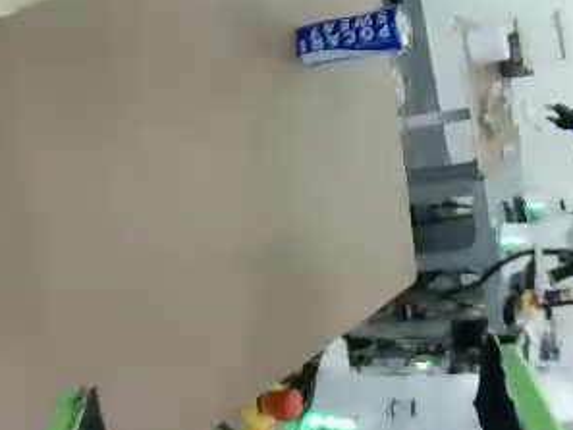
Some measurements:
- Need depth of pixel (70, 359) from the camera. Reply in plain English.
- 45.5 cm, roughly.
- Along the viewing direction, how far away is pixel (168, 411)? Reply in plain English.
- Maybe 54.4 cm.
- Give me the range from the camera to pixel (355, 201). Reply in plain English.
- Roughly 92.4 cm from the viewpoint.
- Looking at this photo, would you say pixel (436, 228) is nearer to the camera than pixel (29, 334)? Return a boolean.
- false
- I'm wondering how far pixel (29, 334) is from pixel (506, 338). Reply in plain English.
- ~234.7 cm
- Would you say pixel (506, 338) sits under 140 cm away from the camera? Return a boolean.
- false
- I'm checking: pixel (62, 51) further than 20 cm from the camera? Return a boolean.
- true
